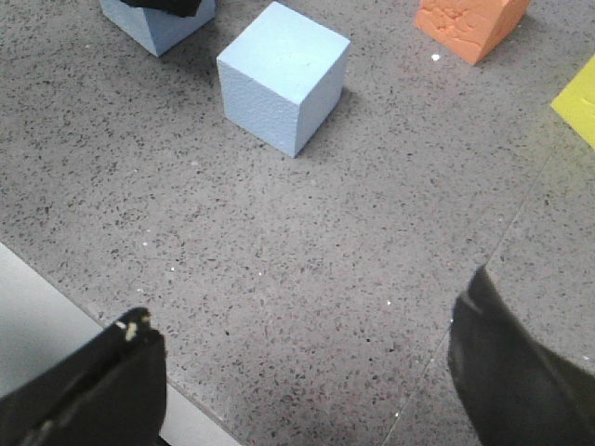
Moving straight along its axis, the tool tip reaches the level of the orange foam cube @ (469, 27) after 10.3 inches.
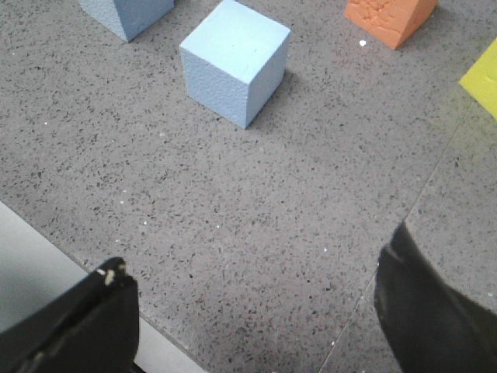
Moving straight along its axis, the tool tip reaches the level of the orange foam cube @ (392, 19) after 10.3 inches.
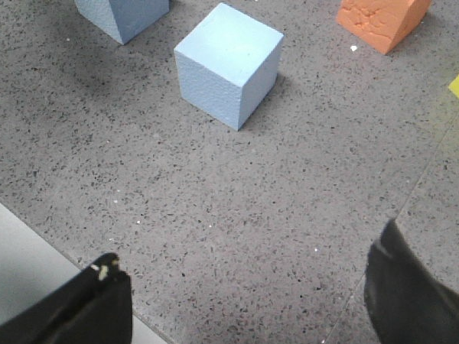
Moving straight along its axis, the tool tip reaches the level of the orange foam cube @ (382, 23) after 10.3 inches.
